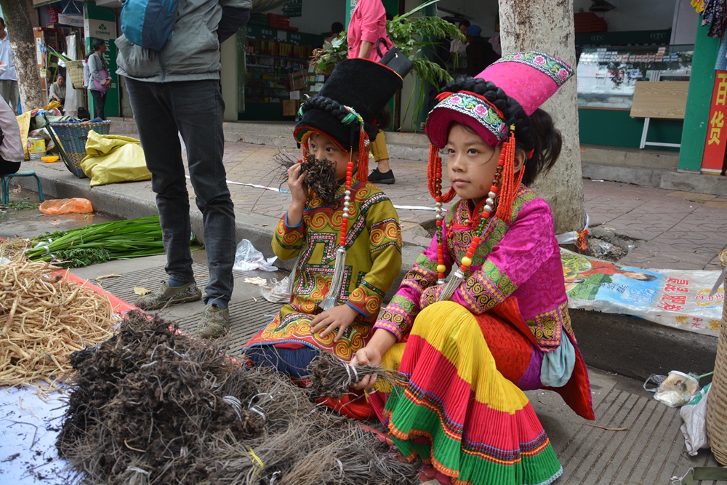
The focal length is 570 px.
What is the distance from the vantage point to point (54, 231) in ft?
16.3

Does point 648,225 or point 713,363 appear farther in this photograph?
point 648,225

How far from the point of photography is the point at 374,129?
2412mm

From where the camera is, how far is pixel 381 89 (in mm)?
2307

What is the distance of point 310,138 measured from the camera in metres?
2.34

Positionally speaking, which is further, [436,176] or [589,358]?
[589,358]

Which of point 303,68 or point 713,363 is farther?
point 303,68

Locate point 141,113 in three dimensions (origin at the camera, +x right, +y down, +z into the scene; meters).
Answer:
(-1.15, -0.67, 2.96)

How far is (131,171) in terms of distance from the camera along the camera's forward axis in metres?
6.09

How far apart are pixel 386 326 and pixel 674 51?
7.82 m

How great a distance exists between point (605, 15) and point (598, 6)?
199mm

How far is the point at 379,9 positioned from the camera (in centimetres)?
530

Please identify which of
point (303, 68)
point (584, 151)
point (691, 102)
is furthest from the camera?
point (303, 68)

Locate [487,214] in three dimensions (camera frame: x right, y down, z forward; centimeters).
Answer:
(40, -9, 182)

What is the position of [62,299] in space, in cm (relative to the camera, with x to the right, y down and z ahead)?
(-138, 26, 262)

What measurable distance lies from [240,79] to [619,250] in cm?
1108

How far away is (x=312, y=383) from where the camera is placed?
189cm

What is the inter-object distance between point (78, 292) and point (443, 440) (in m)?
1.94

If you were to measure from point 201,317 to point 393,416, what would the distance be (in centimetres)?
157

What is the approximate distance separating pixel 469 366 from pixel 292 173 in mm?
1066

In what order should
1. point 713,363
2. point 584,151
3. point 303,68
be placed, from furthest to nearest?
point 303,68 → point 584,151 → point 713,363

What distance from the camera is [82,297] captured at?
2730 mm

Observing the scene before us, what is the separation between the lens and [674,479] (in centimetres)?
183
